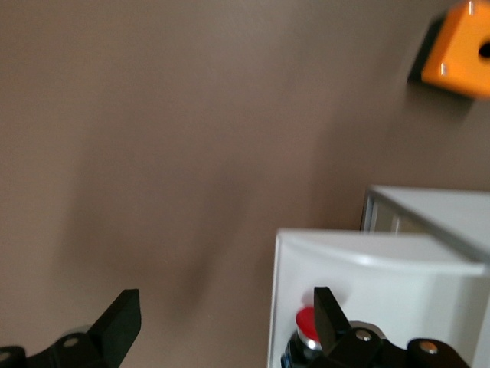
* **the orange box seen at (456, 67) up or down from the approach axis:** up
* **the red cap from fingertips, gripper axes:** right 6.0 cm / down 5.9 cm / forward 7.4 cm
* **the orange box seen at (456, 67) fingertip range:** 31.2 cm
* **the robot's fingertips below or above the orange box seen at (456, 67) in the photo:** below
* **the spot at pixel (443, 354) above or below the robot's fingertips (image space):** below
